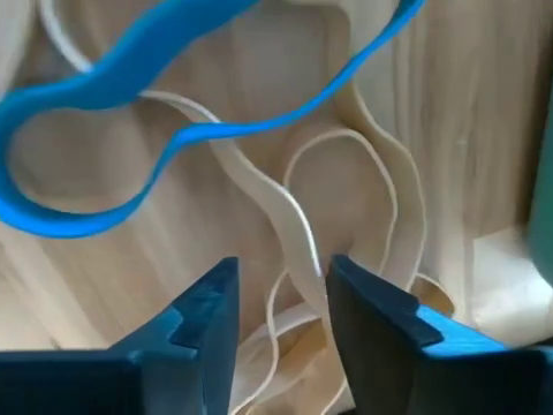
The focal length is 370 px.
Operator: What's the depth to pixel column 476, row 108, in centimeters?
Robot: Maybe 14.0 centimeters.
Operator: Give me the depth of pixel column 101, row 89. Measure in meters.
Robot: 0.096 meters.
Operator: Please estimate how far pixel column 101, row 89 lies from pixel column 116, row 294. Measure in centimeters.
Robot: Approximately 7.9 centimeters.
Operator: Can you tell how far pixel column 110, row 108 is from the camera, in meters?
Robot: It's roughly 0.109 meters from the lens.
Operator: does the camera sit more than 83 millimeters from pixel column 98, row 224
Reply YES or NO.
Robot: YES
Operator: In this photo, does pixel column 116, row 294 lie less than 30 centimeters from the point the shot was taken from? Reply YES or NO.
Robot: YES
